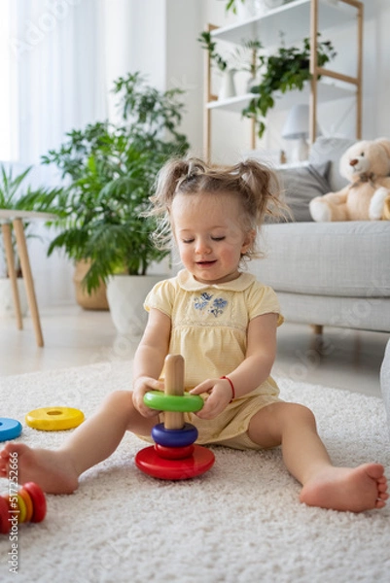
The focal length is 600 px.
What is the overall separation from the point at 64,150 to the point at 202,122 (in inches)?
46.4

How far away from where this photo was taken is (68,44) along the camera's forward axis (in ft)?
12.1

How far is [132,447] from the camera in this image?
1009 mm

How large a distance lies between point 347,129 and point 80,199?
5.13ft

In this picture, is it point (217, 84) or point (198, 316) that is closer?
point (198, 316)

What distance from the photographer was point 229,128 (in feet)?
13.0

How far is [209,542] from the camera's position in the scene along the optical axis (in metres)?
0.65

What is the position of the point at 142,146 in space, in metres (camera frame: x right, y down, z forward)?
(-0.31, -0.85, 3.50)

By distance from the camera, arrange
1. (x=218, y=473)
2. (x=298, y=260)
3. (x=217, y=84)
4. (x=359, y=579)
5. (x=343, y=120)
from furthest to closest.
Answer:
(x=217, y=84) > (x=343, y=120) > (x=298, y=260) > (x=218, y=473) > (x=359, y=579)

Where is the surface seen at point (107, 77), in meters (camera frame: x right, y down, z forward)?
(-0.59, -1.44, 4.00)

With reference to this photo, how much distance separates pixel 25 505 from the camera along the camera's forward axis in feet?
2.21

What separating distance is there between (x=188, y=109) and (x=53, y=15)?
1.04m

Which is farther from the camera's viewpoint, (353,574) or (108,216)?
(108,216)

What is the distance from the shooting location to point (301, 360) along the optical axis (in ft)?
6.21

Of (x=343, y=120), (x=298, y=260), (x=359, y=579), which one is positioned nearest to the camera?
(x=359, y=579)

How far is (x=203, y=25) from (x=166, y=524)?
4048mm

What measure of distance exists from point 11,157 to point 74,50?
834 mm

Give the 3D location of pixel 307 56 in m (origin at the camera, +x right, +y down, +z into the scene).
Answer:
(0.58, -1.20, 3.05)

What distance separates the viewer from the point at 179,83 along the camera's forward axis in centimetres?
404

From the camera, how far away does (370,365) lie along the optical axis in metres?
1.86

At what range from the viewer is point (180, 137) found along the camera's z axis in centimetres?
382

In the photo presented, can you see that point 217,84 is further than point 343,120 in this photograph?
Yes
